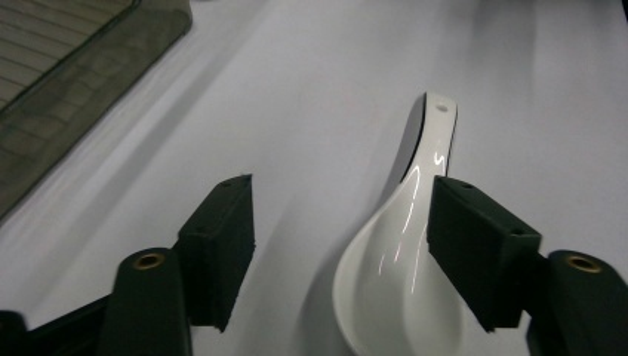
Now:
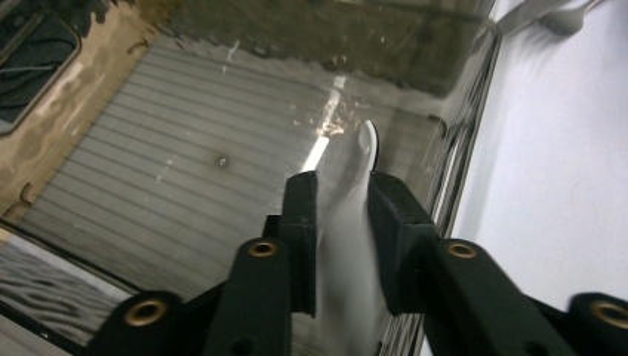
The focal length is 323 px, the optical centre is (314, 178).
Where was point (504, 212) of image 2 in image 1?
[225, 103]
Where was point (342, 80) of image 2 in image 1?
out of view
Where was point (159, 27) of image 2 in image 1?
out of view
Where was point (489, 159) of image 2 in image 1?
[228, 56]
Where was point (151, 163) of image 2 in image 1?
out of view
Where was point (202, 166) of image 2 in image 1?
out of view
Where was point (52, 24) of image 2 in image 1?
out of view
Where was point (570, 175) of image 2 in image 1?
[308, 76]
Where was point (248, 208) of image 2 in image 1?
out of view
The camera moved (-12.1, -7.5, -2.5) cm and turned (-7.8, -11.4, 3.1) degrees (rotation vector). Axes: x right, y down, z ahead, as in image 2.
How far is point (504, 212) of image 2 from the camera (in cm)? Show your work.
In image 1: (225, 103)
Lens distortion: small
Corrected for the turn = (225, 103) rotated by (7.8, 11.4, -3.1) degrees = (284, 62)
Disparity in x = 284 − 504 = -220 px
Pixels from centre = 284 − 314 = -30 px
Depth = (focal length × move right − pixels from centre × move ahead) ÷ disparity = (323 × (-12.1) − (-30) × (-2.5)) ÷ (-220) = (-3908.3 − 75) ÷ (-220) = -3983.3 ÷ (-220) = 18.1 cm
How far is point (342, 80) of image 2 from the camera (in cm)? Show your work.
In image 1: out of view, so can't triangulate
Depth ≈ 22.0 cm
